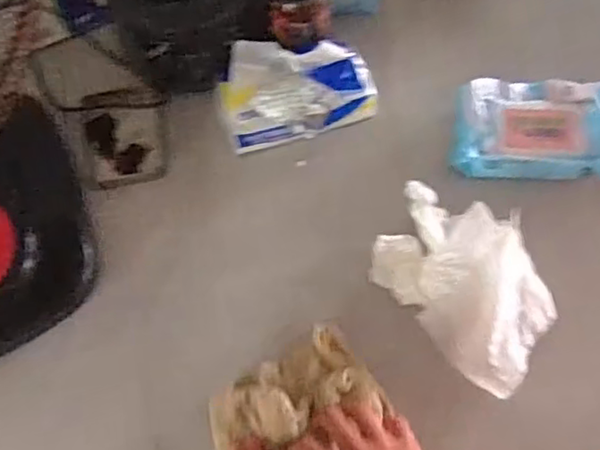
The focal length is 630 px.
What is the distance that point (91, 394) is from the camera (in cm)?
64.1

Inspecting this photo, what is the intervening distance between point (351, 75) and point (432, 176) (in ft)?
0.497

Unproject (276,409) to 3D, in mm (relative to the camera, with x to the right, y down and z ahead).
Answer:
(-21, 169, 592)

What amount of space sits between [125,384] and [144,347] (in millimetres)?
39

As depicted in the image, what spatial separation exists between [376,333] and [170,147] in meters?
0.306

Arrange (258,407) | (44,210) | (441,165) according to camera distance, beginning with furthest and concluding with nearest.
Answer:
(441,165) → (44,210) → (258,407)

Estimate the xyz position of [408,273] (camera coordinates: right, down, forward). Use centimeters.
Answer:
(11.0, 4.8, 64.4)

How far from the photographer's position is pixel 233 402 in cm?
60.5

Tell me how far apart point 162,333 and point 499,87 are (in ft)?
1.482

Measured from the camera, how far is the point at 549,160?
668 millimetres

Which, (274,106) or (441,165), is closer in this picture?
(274,106)

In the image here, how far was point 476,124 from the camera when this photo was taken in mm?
682

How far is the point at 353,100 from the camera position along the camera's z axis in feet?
2.233

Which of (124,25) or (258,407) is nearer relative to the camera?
(258,407)

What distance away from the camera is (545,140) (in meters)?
0.671

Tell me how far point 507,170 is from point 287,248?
25.2 centimetres

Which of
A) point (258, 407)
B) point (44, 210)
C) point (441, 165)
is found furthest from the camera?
point (441, 165)

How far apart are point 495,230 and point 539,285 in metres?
0.081

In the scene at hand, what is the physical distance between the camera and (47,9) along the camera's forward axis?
773mm

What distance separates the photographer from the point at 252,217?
67.5 centimetres

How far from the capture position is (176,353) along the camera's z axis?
639 mm

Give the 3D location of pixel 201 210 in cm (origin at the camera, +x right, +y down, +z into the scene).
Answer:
(-10.5, -1.6, 68.2)

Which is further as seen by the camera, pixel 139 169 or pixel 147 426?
pixel 139 169
